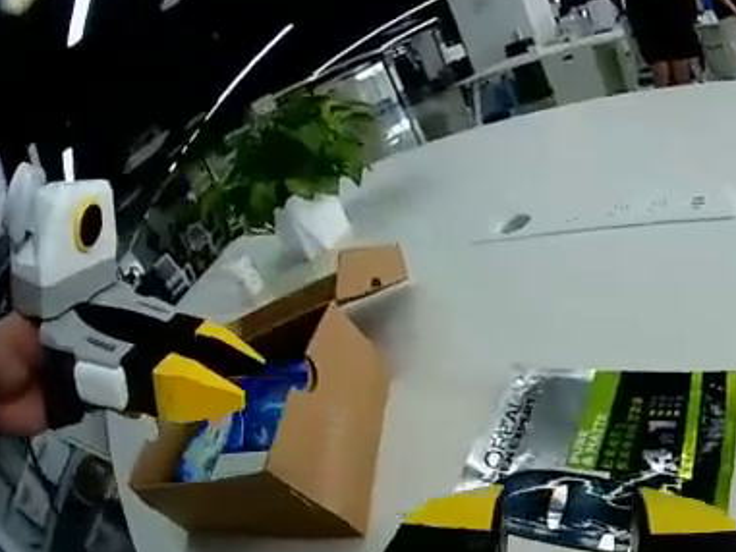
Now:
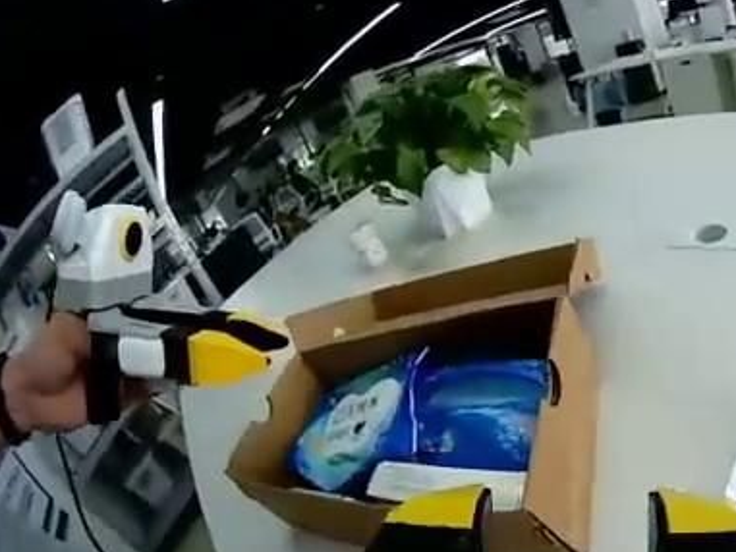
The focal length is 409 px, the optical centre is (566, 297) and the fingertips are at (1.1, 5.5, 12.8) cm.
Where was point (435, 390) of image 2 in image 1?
[255, 393]
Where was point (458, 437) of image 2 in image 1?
[267, 429]
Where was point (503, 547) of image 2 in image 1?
[286, 519]
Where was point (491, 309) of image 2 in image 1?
[287, 320]
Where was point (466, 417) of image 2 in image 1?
[269, 412]
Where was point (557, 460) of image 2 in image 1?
[308, 437]
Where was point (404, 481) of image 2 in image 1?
[228, 467]
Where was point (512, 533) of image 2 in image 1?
[285, 503]
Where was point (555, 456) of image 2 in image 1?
[306, 433]
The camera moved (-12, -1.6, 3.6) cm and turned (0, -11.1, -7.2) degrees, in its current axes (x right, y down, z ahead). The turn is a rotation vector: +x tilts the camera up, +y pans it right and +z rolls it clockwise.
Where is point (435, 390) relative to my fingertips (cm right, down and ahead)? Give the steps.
In image 1: (255, 393)
Lens distortion: too large to triangulate
Estimated depth ~ 27.2 cm
Right of the camera ~ -9.2 cm
Down from the camera ~ 6.5 cm
Offset = (right, down, depth) - fingertips = (-9.2, 6.5, 27.2) - (1.1, 5.5, 12.8) = (-10.3, 1.0, 14.4) cm
Is that point where the fingertips would close? no
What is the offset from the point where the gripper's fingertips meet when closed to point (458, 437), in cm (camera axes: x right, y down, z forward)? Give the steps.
In image 1: (267, 429)
Lens distortion: too large to triangulate
Estimated depth ~ 24.4 cm
Right of the camera ~ -6.9 cm
Down from the camera ~ 8.9 cm
Offset = (right, down, depth) - fingertips = (-6.9, 8.9, 24.4) - (1.1, 5.5, 12.8) = (-8.0, 3.4, 11.6) cm
Is that point where the fingertips would close? no
